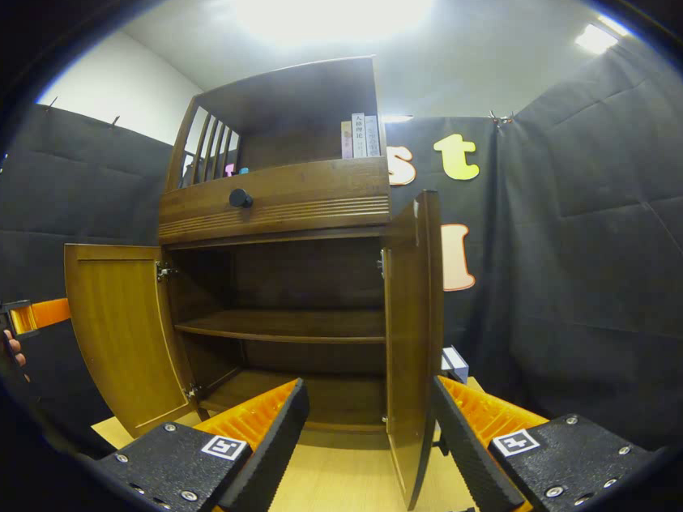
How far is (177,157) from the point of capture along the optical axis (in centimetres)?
53.4

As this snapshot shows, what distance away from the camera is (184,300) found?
22.87 inches

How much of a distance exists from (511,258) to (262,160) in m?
1.00

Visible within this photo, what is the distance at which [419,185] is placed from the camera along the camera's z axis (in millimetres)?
1009

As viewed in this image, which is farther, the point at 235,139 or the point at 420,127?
the point at 420,127

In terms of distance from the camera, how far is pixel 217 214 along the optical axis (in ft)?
1.57

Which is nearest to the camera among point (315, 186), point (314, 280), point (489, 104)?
point (315, 186)

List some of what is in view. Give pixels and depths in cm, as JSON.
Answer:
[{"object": "small white box", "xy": [453, 362], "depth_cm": 50.2}]

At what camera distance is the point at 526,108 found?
71.7 cm

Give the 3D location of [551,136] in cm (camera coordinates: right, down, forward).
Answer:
(71.1, -49.4, 59.0)

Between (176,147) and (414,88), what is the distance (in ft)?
3.93

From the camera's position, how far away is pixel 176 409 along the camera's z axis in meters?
0.44

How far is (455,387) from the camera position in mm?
114

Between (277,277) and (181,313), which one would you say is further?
(277,277)

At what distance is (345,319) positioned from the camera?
57.6cm

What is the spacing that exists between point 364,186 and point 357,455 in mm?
657

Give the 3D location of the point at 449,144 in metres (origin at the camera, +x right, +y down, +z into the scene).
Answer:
(0.472, -0.582, 1.006)

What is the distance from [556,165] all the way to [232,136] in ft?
3.77
